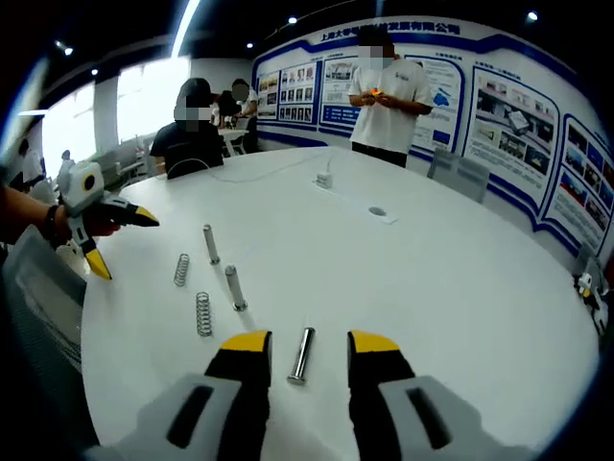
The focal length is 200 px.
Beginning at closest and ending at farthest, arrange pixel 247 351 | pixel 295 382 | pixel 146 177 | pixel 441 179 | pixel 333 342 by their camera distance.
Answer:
pixel 247 351, pixel 295 382, pixel 333 342, pixel 441 179, pixel 146 177

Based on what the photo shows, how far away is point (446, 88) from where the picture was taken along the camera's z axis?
119.8 centimetres

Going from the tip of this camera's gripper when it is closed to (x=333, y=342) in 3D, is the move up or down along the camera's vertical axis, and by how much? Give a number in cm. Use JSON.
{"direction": "down", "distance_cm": 4.3}

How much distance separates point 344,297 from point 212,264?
0.185 m

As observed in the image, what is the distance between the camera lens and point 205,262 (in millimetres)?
262

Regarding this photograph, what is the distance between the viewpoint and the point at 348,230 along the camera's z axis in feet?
1.177

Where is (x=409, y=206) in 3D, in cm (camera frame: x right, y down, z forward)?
(25.8, -8.0, 48.2)

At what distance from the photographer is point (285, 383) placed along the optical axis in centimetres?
14.3

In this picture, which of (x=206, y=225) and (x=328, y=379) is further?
(x=206, y=225)

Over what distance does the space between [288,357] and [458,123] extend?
2164 millimetres

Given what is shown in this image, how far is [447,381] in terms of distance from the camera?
13.3 cm

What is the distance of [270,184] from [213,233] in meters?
0.252

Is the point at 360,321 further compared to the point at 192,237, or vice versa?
the point at 192,237

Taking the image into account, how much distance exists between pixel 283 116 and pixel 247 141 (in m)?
1.598

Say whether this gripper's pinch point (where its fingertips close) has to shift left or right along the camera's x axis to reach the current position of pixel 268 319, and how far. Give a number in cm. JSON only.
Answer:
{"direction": "left", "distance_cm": 4.9}

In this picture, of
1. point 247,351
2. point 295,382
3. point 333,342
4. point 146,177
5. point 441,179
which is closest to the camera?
point 247,351

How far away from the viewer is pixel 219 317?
7.61 inches

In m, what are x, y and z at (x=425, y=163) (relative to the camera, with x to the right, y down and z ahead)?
(1.197, -0.766, 1.763)

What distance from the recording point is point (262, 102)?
368.5 cm

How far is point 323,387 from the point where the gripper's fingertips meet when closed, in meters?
0.073

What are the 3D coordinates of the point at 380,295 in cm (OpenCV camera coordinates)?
(8.8, 7.3, 23.8)

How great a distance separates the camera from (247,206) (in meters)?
0.412

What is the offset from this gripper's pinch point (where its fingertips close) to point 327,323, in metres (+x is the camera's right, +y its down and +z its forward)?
(0.014, 0.030, 0.077)

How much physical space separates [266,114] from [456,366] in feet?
15.363

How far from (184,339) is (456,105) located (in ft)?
7.487

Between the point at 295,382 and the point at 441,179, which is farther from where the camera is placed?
the point at 441,179

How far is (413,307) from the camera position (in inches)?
8.70
